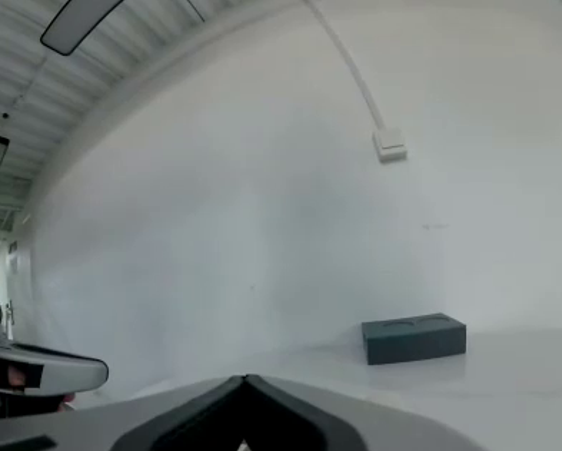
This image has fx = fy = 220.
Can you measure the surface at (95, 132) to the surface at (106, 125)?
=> around 16.4 cm
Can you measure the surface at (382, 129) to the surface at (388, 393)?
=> around 69.2 cm
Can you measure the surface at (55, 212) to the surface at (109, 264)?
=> around 110.2 cm
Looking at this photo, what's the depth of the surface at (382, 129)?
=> around 65.1 cm
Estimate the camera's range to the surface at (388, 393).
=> around 31.5 cm
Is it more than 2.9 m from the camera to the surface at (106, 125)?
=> no
